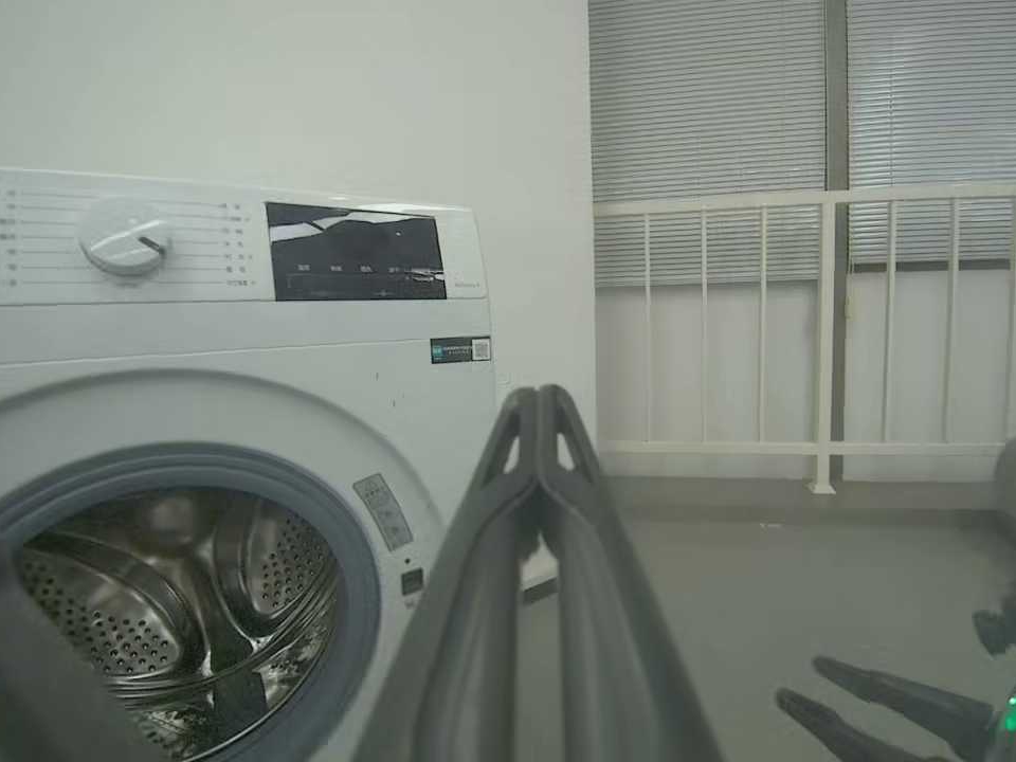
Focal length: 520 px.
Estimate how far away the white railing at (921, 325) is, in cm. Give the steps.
Real size ≈ 99.7 cm
Edges: (917, 185), (925, 455)
Size in the image = √((925 − 917)² + (455 − 185)²) = 270 px
Depth = focal length × real size ÷ size in the image = 520 × 99.7 ÷ 270 = 192.0 cm
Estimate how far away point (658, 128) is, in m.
1.906
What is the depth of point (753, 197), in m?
1.870
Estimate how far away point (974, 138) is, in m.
1.771
